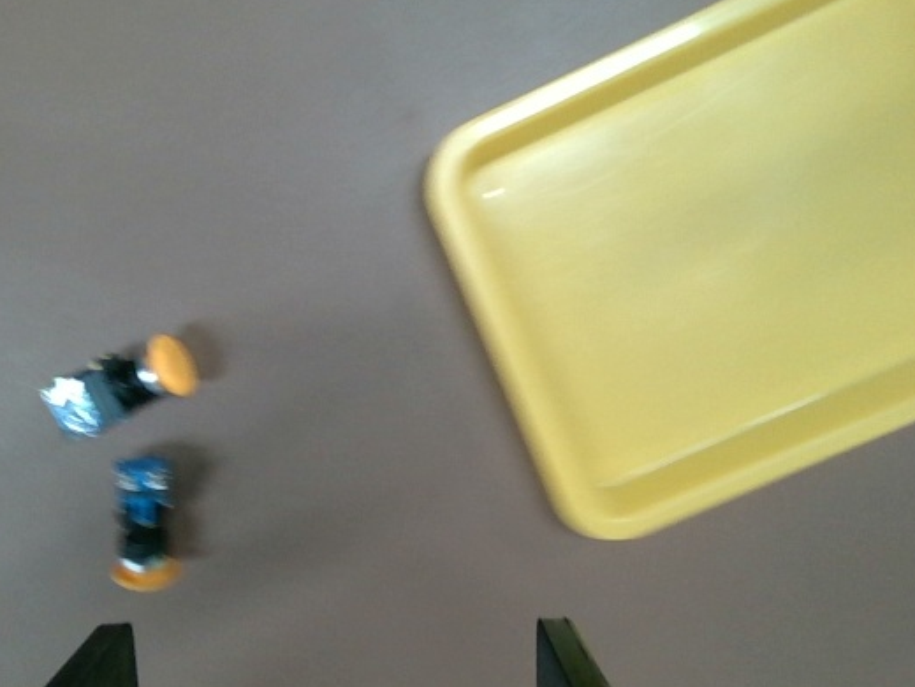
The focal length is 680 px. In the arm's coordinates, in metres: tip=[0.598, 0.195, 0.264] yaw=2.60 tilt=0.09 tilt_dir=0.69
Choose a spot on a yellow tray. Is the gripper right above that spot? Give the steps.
Yellow tray: pixel (688, 231)
Spot straight below the gripper: (373, 396)
Gap right in the picture ≈ 0.189 m
Gap up in the picture ≈ 0.099 m
Picture right, in the arm's axes = (cos(yaw), sin(yaw)) = (cos(2.60), sin(2.60)) = (-0.857, 0.516)
Picture up, in the arm's axes = (-sin(yaw), cos(yaw)) = (-0.516, -0.857)
Move = gap right · picture right + gap up · picture up = 0.189 · (-0.857, 0.516) + 0.099 · (-0.516, -0.857) = (-0.213, 0.013) m
Goal = tip + move = (0.598, 0.195) + (-0.213, 0.013) = (0.385, 0.208) m
Distance to move = √((-0.213)² + 0.013²) = 0.213 m
Lined up (within 0.02 m)? 0.213 ≥ 0.02, so no
